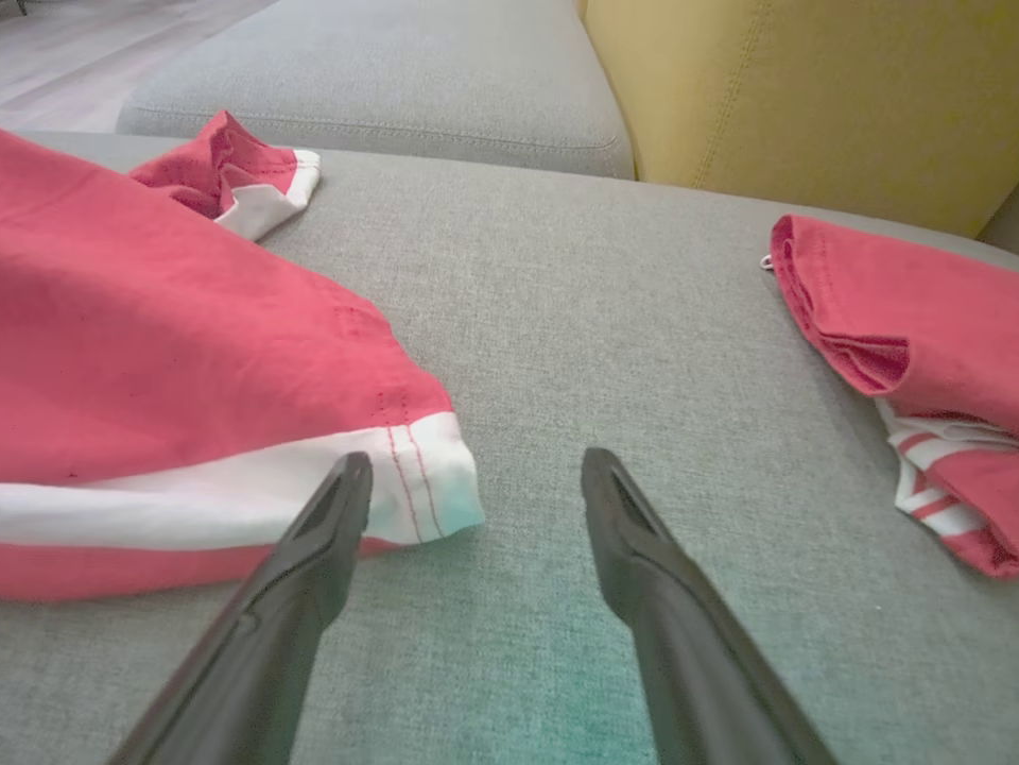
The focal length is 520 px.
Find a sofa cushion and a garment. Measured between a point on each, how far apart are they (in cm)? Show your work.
Sofa cushion: pixel (428, 78), depth ~ 54.6 cm
Garment: pixel (88, 384), depth ~ 14.1 cm
Gap across the image ~ 36.0 cm
Depth gap = 54.6 - 14.1 = 40.5 cm
Distance = sqrt(gap across the image**2 + depth gap**2) = sqrt(36.0**2 + 40.5**2) = 54.2 cm
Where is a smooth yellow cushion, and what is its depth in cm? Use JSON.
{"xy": [876, 107], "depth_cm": 40.6}
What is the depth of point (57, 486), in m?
0.133
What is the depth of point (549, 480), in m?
0.165
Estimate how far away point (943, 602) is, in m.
0.149
